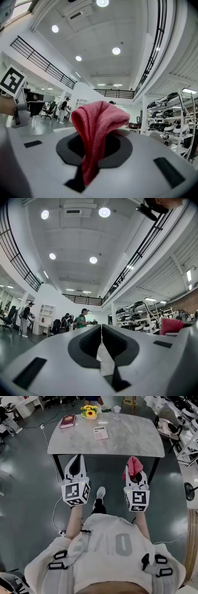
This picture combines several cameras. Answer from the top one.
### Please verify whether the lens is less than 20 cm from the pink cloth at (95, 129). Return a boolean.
True

